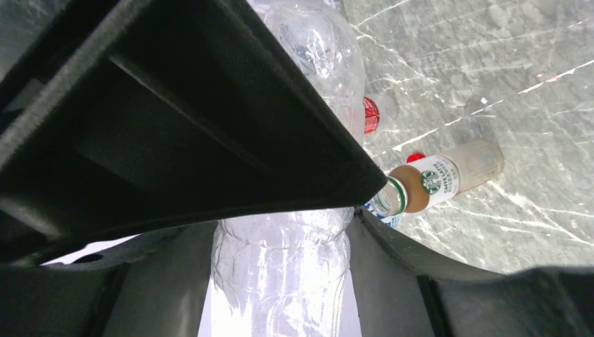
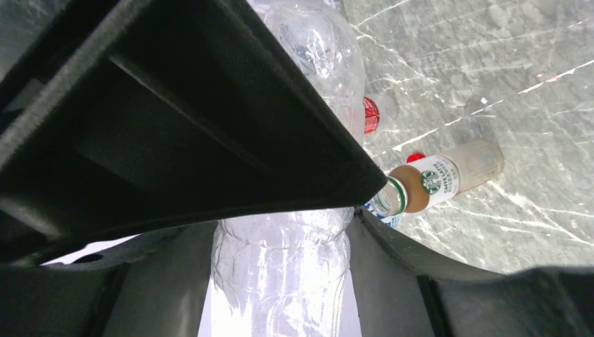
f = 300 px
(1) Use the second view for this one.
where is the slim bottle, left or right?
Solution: right
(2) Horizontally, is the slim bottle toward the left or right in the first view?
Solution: right
